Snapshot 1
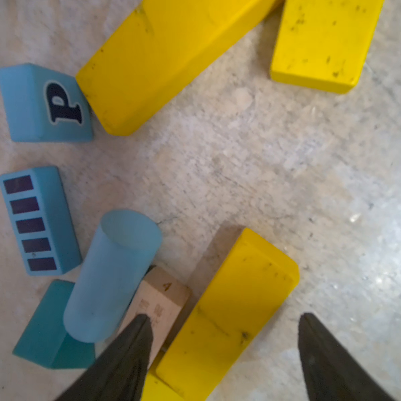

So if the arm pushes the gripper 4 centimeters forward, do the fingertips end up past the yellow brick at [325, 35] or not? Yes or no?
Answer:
Yes
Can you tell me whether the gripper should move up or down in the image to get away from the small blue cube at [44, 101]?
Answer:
down
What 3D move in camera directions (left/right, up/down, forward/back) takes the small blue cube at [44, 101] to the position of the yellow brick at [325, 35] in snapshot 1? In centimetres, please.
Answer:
right by 11.0 / up by 1.2 / back by 2.1
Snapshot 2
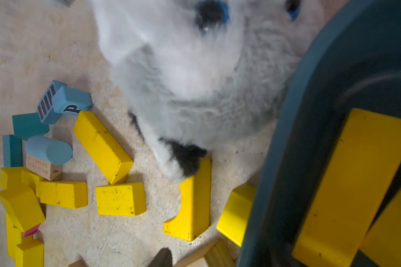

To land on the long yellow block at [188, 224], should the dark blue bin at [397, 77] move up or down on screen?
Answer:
down
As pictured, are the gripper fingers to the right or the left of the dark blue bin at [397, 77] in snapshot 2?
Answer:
left
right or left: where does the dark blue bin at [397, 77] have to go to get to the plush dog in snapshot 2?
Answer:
left
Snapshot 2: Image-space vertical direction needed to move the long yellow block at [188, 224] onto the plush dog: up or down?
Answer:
up
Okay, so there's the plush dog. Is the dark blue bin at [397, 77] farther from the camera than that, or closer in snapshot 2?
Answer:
farther
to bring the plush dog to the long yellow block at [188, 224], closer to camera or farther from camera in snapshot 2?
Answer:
farther
